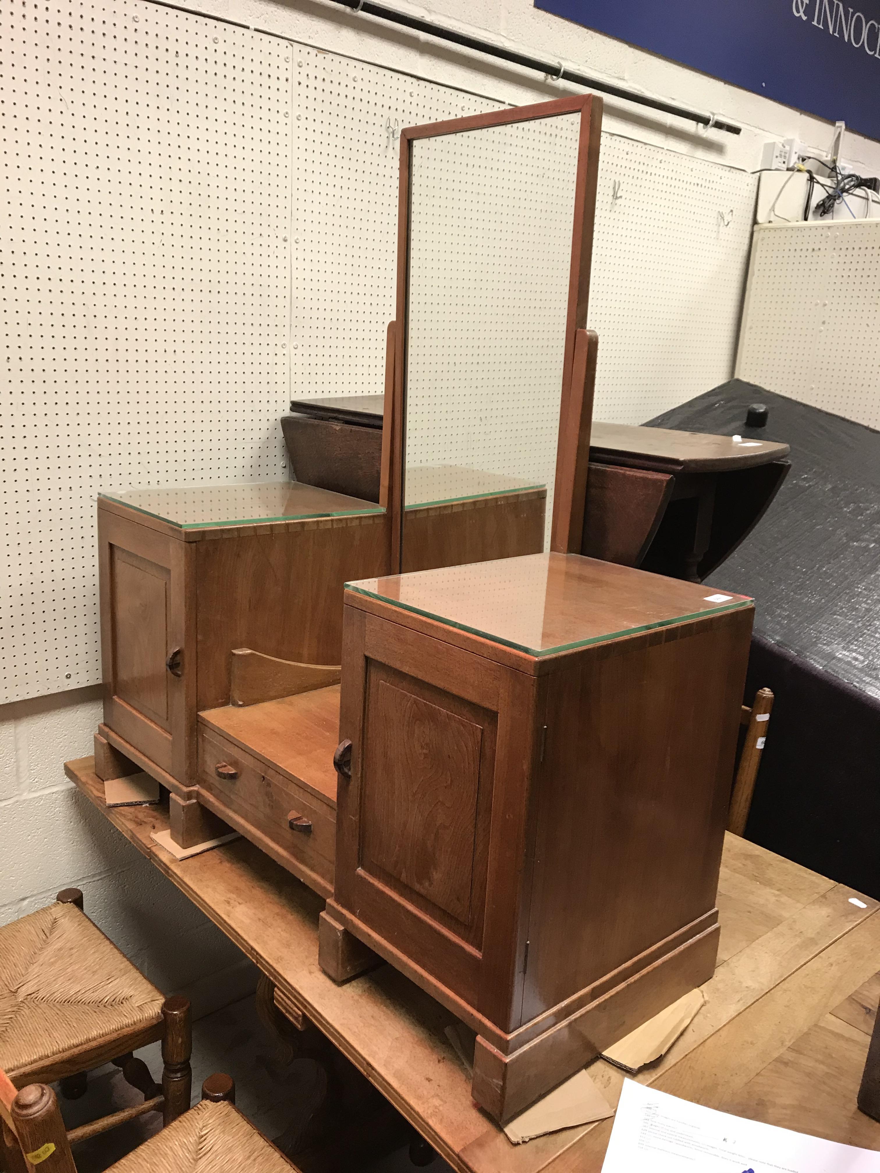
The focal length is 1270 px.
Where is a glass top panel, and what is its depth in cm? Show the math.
Pixel: (547, 600)
Endpoints: (350, 585), (748, 603)
Size in pixels = sqrt((748 - 350)^2 + (603 - 585)^2) = 398 px
True size: about 51.1 cm
Depth = focal length * true size / size in pixels = 1270 * 51.1 / 398 = 163.1 cm
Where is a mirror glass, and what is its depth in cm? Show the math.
Pixel: (486, 337)
Endpoints: (468, 559), (503, 126)
Size in pixels = sqrt((503 - 468)^2 + (559 - 126)^2) = 434 px
True size: about 71.5 cm
Depth = focal length * true size / size in pixels = 1270 * 71.5 / 434 = 209.2 cm
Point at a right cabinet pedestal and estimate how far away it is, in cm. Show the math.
Pixel: (537, 799)
Endpoints: (509, 1118), (552, 555)
Size in pixels = sqrt((552 - 509)^2 + (1118 - 555)^2) = 565 px
True size: about 70.2 cm
Depth = focal length * true size / size in pixels = 1270 * 70.2 / 565 = 157.8 cm
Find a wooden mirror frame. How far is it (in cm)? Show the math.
Pixel: (574, 326)
Endpoints: (398, 572), (535, 104)
Size in pixels = sqrt((535 - 398)^2 + (572 - 104)^2) = 488 px
True size: about 73.0 cm
Depth = focal length * true size / size in pixels = 1270 * 73.0 / 488 = 190.0 cm
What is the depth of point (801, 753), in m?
2.36
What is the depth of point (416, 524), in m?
2.21
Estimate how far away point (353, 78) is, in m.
2.47
